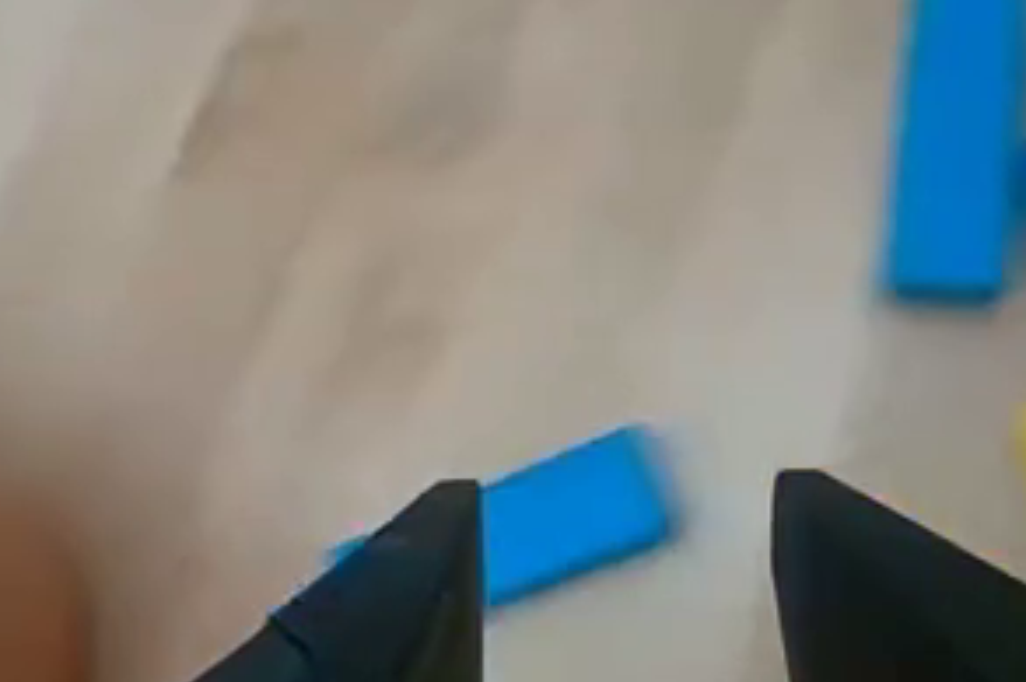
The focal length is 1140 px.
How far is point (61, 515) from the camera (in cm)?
28.6
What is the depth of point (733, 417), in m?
0.25
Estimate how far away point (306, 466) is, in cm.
27.4
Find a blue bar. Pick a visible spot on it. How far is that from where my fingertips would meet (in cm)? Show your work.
Where the fingertips would meet: at (618, 548), depth ≈ 11.0 cm
Blue bar: at (968, 47), depth ≈ 24.8 cm
Ahead = object depth - fingertip depth = 24.8 - 11.0 = 13.8 cm
Right of the fingertips ≈ 9.0 cm
Down from the fingertips ≈ -8.6 cm
Distance = sqrt(ahead^2 + right^2 + down^2) = sqrt(13.8^2 + 9.0^2 + (-8.6)^2) = 18.6 cm
